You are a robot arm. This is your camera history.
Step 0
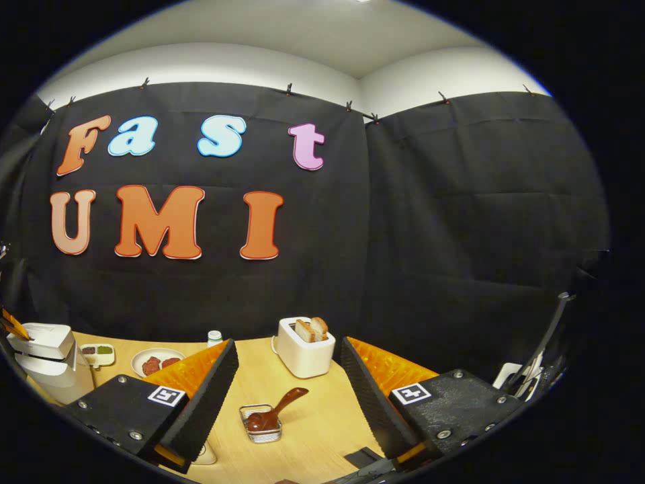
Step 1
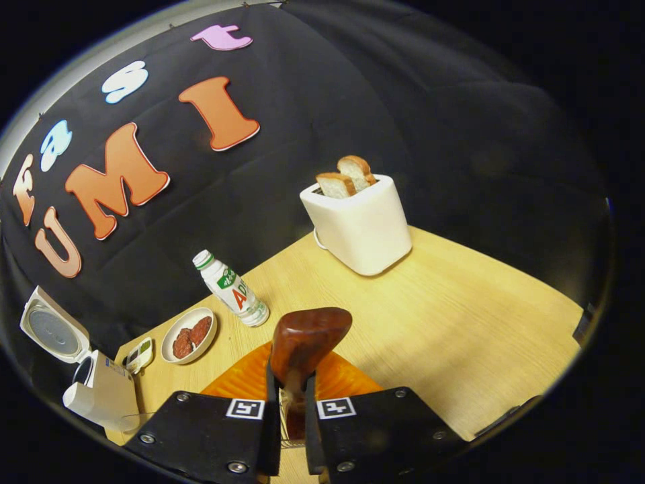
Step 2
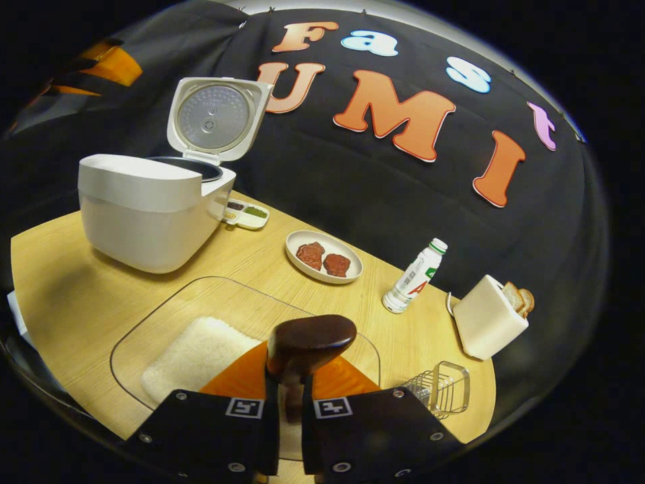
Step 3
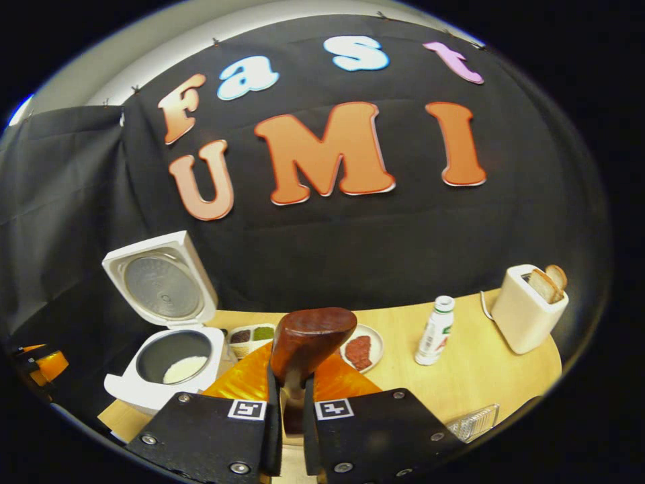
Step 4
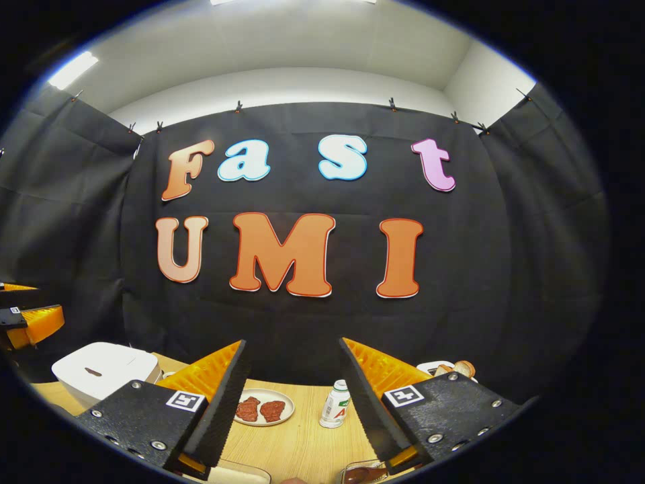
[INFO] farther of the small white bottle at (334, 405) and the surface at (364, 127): surface at (364, 127)
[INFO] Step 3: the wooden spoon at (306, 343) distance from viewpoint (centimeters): 7.2
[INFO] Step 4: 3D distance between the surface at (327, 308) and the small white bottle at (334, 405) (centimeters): 37.8
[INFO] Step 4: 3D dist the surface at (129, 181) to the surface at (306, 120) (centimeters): 91.2
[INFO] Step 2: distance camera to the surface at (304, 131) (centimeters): 65.2
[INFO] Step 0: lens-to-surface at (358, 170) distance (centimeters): 109.1
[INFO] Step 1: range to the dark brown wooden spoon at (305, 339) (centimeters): 7.4
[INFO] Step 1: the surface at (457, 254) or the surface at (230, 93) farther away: surface at (230, 93)
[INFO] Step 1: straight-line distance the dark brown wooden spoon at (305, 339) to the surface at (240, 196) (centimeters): 60.8
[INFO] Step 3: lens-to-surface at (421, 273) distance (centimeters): 63.7
